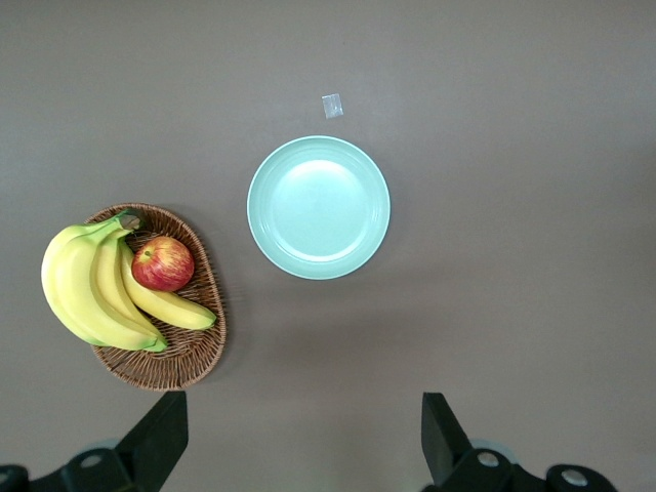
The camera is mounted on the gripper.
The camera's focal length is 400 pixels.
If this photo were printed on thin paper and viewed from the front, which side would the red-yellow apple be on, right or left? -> Left
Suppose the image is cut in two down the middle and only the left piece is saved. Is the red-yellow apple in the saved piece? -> Yes
